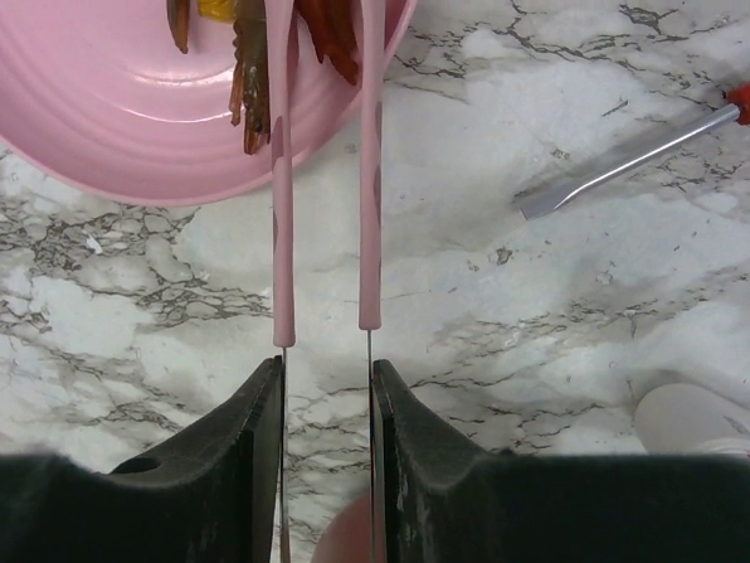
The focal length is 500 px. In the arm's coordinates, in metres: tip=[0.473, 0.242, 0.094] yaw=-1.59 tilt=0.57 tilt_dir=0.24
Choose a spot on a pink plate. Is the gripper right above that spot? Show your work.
Pink plate: at (84, 85)
Spot straight below the gripper: (368, 297)
Error right in the image ~ -0.114 m
Error up in the image ~ 0.091 m
Image right, in the arm's axes = (cos(yaw), sin(yaw)) = (cos(-1.59), sin(-1.59)) = (-0.019, -1.000)
Image up, in the arm's axes = (-sin(yaw), cos(yaw)) = (1.000, -0.019)
Move = error right * image right + error up * image up = -0.114 * (-0.019, -1.000) + 0.091 * (1.000, -0.019) = (0.093, 0.112) m
Target = tip + move = (0.473, 0.242) + (0.093, 0.112) = (0.566, 0.354) m
Distance to move = sqrt(0.093**2 + 0.112**2) = 0.146 m
Lined up (within 0.02 m)? 0.146 >= 0.02, so no
